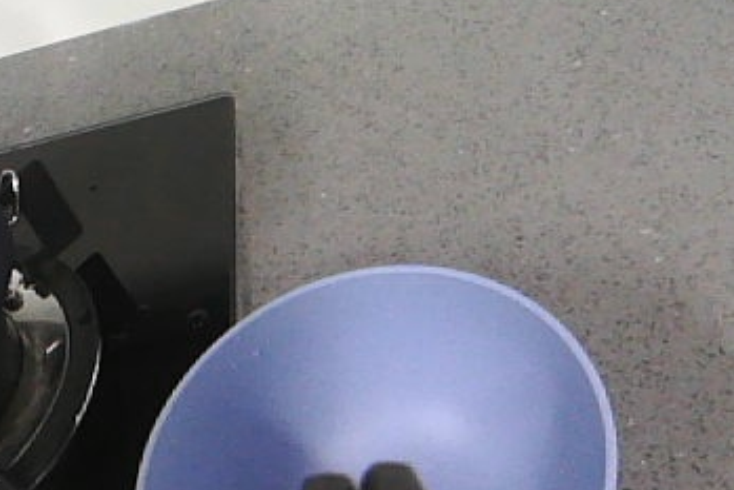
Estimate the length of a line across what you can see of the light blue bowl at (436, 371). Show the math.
Physical span ≈ 14.8 cm
Opposite edges: (141, 467), (614, 447)
Span in the image = √((614 − 141)² + (467 − 447)²) = 473 px
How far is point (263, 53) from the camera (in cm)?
58.5
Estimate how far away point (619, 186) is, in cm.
45.6
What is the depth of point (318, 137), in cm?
52.8
